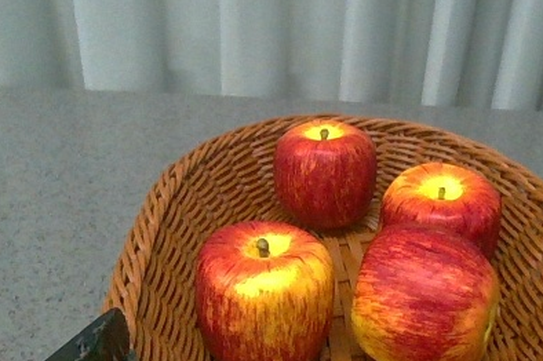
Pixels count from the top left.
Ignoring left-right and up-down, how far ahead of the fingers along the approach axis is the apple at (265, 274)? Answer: 11.3 cm
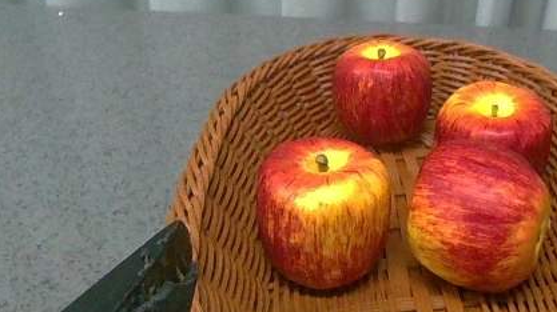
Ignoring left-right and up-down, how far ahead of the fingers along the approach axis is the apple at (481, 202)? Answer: 10.9 cm
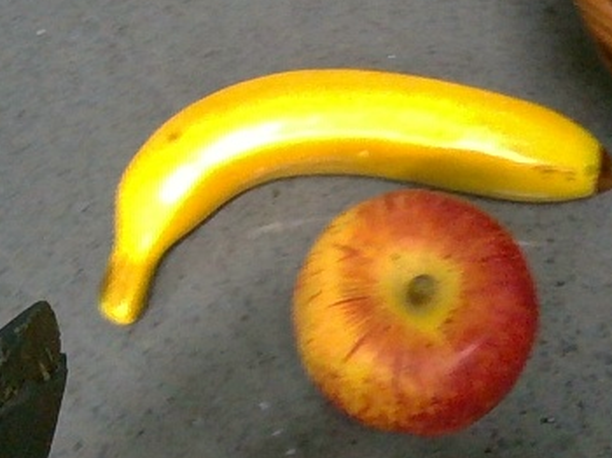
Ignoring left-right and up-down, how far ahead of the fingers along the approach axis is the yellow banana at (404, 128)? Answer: 14.9 cm
